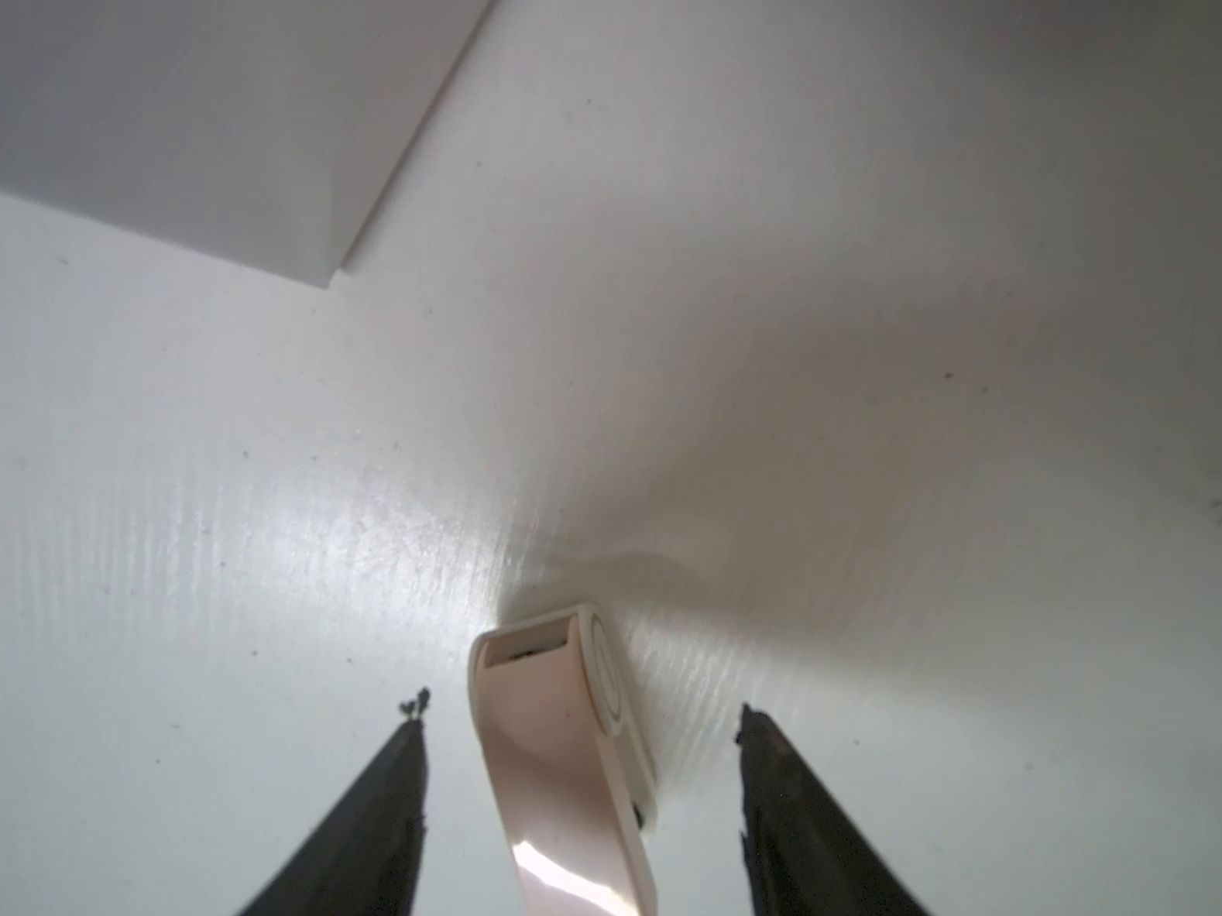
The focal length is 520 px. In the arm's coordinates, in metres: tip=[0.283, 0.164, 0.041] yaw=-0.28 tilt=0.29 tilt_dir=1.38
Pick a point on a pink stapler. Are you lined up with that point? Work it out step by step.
Pink stapler: pixel (545, 724)
Spot straight below the gripper: (579, 733)
Offset right in the picture ≈ -0.007 m
Offset up in the picture ≈ 0.001 m
Picture right, in the arm's axes = (cos(yaw), sin(yaw)) = (cos(-0.28), sin(-0.28)) = (0.961, -0.276)
Picture up, in the arm's axes = (-sin(yaw), cos(yaw)) = (0.276, 0.961)
Move = offset right × picture right + offset up × picture up = -0.007 × (0.961, -0.276) + 0.001 × (0.276, 0.961) = (-0.006, 0.003) m
New position = tip + move = (0.283, 0.164) + (-0.006, 0.003) = (0.277, 0.167) m
Length of the move = √((-0.006)² + 0.003²) = 0.007 m
Lined up (within 0.02 m)? 0.007 < 0.02, so yes
